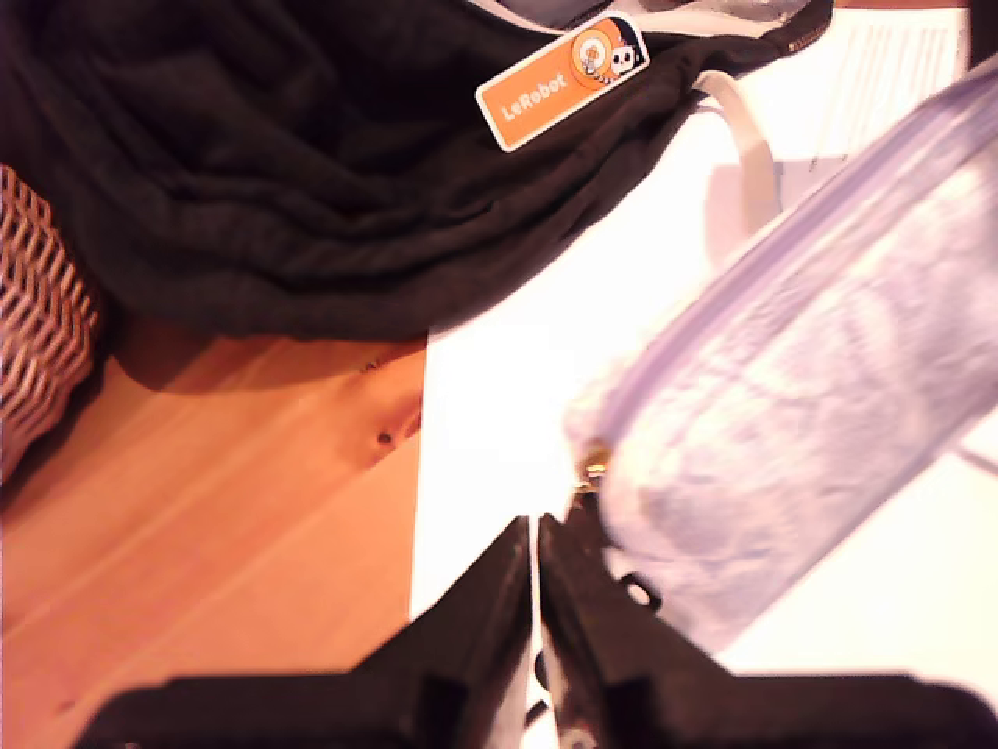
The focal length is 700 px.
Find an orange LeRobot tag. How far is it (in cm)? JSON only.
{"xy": [562, 80], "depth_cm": 37.9}
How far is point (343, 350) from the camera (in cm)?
32.4
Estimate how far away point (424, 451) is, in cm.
28.2
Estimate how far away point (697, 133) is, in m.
0.357
